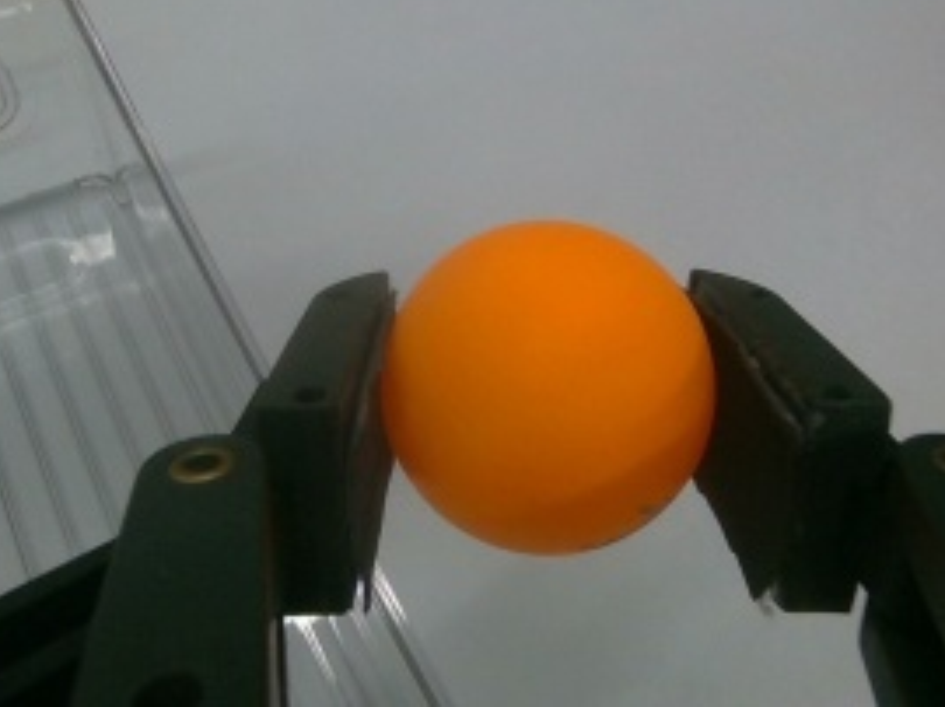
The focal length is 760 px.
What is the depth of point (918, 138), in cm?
33.0
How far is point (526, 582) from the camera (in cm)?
20.0
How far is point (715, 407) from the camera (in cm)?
7.9
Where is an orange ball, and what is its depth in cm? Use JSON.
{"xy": [551, 358], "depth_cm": 6.8}
